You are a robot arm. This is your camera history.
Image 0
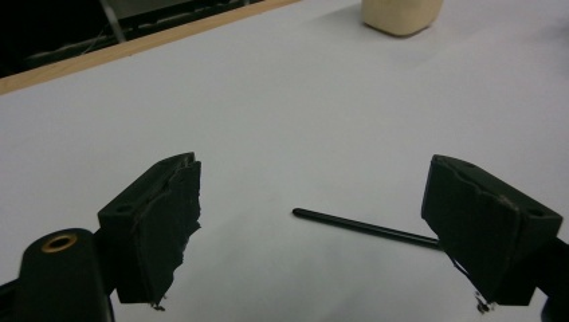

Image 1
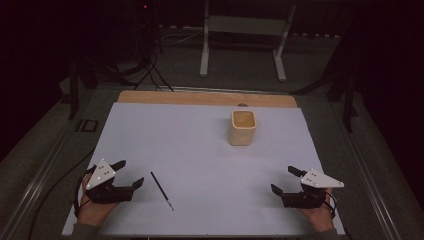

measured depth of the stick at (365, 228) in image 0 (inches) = 7.3
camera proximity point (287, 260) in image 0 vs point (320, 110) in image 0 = point (287, 260) in image 0
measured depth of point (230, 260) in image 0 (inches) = 6.9
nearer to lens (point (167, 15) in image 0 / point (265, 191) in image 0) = point (265, 191) in image 0
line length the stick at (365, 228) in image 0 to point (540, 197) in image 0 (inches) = 5.0
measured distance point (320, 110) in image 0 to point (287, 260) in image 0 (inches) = 5.9
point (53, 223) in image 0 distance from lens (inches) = 7.7
